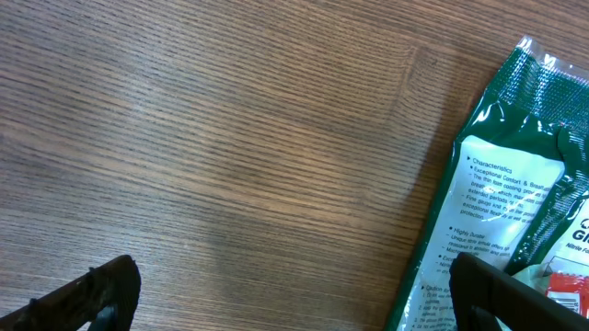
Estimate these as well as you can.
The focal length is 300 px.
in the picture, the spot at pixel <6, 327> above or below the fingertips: Below.
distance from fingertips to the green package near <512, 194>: 11.8 cm.
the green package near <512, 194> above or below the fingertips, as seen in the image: Above.
